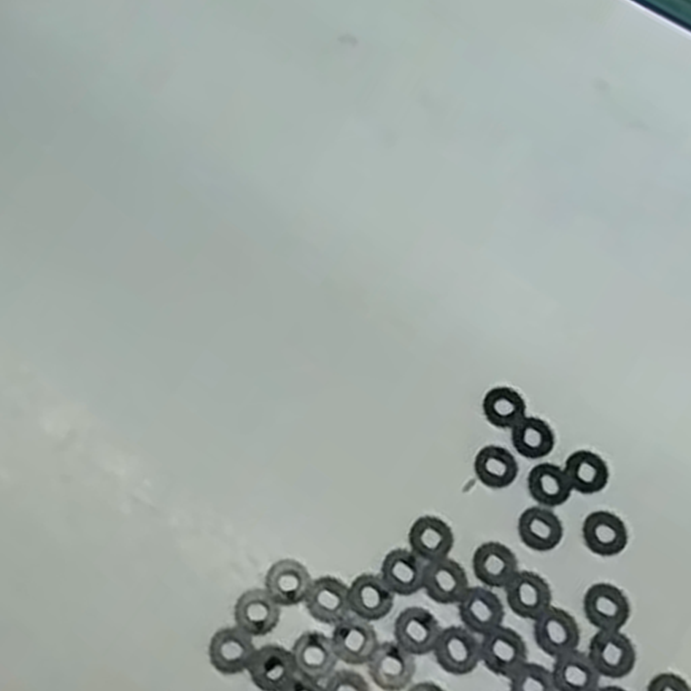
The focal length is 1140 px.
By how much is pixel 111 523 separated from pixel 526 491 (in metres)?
0.103

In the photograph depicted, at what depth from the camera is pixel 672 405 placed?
0.304m

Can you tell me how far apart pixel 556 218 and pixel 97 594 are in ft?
0.522

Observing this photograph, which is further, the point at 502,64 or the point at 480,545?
the point at 502,64

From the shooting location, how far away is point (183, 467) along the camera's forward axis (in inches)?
11.29

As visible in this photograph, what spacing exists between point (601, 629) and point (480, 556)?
0.104 ft

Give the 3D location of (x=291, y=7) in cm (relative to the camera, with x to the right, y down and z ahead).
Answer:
(-1.6, -10.1, 33.5)

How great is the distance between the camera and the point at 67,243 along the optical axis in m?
0.299

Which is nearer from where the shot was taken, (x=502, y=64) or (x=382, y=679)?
(x=382, y=679)

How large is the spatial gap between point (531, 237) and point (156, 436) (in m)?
0.117

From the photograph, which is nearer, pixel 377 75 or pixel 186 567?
pixel 186 567

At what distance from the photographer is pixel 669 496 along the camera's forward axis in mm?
296

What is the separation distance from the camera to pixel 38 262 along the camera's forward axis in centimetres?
29.6

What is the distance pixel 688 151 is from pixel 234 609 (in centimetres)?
17.9

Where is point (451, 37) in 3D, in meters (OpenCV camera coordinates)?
(0.032, -0.092, 0.337)

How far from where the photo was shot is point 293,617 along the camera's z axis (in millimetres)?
277

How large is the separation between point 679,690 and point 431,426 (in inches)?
3.22

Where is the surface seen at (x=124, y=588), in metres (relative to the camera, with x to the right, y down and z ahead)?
(-0.053, 0.058, 0.275)

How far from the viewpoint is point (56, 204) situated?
11.90 inches

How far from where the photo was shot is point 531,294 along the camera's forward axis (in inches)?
12.36

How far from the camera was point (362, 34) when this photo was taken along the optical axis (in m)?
0.335
